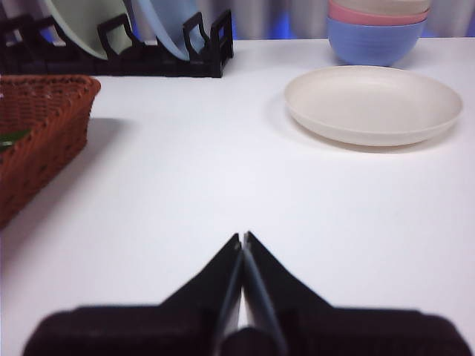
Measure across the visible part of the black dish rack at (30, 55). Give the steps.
True size ≈ 10.4 cm
Opposite edges: (116, 17), (116, 75)
Size in pixels = 75 - 17 = 58 px
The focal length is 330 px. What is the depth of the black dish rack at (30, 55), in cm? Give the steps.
Distance = focal length · true size / size in pixels = 330 · 10.4 / 58 = 59.2 cm
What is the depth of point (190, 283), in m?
0.089
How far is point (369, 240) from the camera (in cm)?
25.4
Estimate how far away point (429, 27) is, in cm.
67.8
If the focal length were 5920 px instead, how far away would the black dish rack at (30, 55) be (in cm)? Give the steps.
Distance = focal length · true size / size in pixels = 5920 · 10.4 / 58 = 1061.5 cm
